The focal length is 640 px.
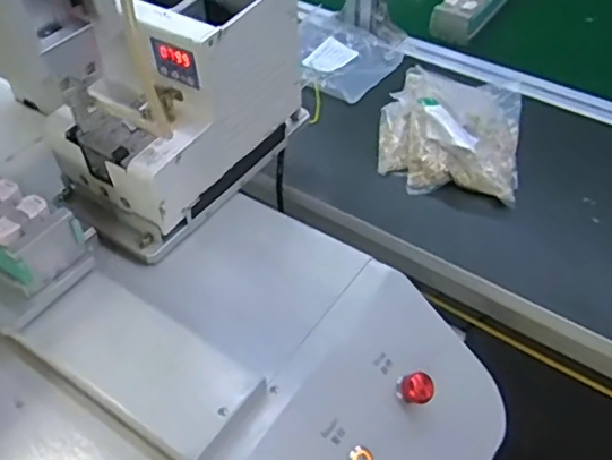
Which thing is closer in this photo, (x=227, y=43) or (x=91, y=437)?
(x=91, y=437)

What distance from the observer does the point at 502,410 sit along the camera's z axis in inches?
21.37

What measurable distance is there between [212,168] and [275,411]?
21.8 cm

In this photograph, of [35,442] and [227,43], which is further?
[227,43]

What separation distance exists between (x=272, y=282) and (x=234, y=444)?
0.14 meters

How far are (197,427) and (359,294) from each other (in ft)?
0.56

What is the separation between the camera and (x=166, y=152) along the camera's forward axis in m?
0.50

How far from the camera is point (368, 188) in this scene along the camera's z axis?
70.2cm

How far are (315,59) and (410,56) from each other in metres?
0.13

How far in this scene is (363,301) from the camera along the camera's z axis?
517 millimetres

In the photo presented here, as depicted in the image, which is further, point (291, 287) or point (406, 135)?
point (406, 135)

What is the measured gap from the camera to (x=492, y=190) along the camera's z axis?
68.5 cm

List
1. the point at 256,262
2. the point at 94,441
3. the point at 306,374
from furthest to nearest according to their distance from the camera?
the point at 256,262 → the point at 306,374 → the point at 94,441

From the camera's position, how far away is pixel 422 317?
53.5 cm

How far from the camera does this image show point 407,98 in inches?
29.23

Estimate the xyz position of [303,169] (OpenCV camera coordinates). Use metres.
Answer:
(-0.004, -0.068, 0.721)

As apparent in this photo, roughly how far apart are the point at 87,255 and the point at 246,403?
0.18m

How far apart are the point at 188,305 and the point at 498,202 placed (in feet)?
1.16

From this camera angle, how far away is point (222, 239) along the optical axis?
553mm

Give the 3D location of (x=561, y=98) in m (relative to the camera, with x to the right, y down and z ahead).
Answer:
(0.319, -0.165, 0.821)

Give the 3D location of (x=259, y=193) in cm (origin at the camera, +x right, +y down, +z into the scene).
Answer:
(-5.5, -4.2, 73.9)

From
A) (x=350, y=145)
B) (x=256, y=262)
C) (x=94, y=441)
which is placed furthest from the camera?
(x=350, y=145)

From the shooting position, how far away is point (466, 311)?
0.68 m
